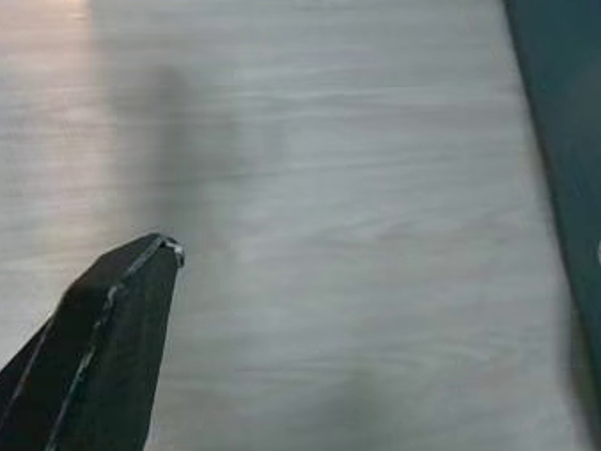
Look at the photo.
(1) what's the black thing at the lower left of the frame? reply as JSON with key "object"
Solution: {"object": "gripper finger"}
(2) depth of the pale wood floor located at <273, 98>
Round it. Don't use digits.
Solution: Eighty-three centimetres.
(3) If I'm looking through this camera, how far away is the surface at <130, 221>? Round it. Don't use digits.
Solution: Seventy-seven centimetres.
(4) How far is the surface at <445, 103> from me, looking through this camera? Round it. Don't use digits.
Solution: Eighty-four centimetres.
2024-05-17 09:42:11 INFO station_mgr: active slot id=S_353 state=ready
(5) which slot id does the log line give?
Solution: The slot id is S_353.
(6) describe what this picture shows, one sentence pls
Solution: A worn black gripper finger reaches in over a pale grey wood-grain surface, with a dark teal panel or object along the right edge.
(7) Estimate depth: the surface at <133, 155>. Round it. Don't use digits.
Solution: Eighty centimetres.
